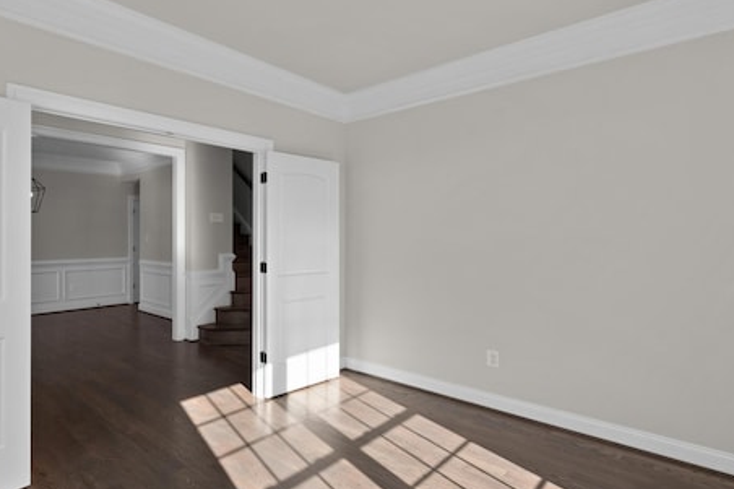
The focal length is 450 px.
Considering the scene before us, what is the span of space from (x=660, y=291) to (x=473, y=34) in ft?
6.67

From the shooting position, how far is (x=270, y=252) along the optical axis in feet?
11.8

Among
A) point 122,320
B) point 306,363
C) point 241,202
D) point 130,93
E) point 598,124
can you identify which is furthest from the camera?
point 241,202

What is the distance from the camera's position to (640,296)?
9.90 feet

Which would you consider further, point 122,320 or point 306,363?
point 122,320

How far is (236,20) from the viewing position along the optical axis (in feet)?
9.06

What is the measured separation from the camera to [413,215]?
4021 mm

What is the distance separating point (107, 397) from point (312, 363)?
1.72 metres

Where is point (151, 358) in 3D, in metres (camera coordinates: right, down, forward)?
(-2.36, 1.24, 4.65)

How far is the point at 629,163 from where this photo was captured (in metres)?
3.03

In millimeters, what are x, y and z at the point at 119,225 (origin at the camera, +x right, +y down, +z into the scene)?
(-4953, -387, 8375)

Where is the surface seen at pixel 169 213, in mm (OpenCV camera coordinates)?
(-3285, -510, 7047)

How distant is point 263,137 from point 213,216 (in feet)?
8.50

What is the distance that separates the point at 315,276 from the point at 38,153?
6092 millimetres

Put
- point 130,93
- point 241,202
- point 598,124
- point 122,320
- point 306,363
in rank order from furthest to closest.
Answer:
1. point 241,202
2. point 122,320
3. point 306,363
4. point 598,124
5. point 130,93

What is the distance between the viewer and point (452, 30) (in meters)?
3.07

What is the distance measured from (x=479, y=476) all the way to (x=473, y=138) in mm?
2399

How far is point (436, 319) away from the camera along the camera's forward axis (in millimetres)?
3901

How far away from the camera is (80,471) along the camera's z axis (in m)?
2.39

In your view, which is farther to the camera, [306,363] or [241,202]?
[241,202]

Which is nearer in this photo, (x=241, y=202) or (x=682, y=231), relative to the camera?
(x=682, y=231)

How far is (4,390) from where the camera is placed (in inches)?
81.8

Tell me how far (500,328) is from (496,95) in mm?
1793
